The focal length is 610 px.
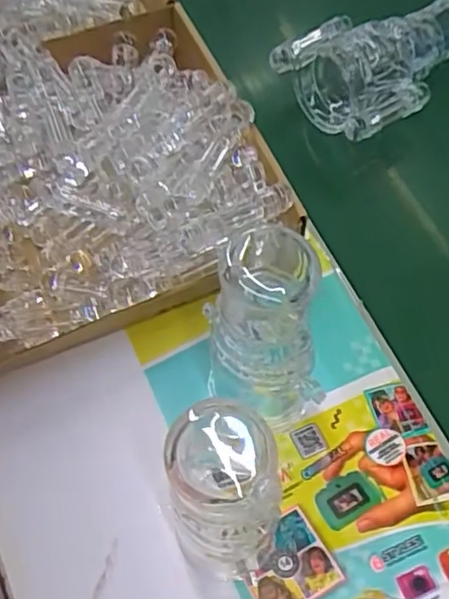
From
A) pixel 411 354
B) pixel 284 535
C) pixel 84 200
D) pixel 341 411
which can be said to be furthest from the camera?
pixel 411 354

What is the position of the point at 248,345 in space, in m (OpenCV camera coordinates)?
(0.015, 0.029, 0.359)

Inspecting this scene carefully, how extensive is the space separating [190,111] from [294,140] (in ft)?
0.446

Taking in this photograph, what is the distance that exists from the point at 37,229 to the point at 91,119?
0.104 meters

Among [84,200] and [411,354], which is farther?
[411,354]

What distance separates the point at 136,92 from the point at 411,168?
28.5cm

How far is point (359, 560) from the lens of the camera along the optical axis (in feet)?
1.320

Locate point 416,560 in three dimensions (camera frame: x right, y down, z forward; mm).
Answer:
(134, 182, 400)

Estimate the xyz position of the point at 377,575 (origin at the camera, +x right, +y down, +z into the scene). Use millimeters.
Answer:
(107, 192, 396)

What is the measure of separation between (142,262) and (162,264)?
16 millimetres

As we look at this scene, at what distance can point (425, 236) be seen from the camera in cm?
68.8

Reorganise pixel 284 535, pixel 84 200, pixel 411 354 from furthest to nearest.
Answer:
pixel 411 354
pixel 84 200
pixel 284 535

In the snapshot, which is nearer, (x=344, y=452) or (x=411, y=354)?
(x=344, y=452)

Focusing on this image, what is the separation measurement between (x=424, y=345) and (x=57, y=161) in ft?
1.536

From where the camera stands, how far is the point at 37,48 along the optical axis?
1.855 feet

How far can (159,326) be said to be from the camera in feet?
1.648

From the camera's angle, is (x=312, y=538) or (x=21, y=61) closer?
(x=312, y=538)

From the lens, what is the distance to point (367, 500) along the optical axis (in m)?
0.423

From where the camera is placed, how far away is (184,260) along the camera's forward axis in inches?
18.60

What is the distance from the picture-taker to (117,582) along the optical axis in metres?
0.395

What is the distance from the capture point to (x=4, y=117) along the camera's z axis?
1.810 ft

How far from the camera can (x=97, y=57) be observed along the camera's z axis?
1.950 feet

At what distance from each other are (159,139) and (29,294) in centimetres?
15.8
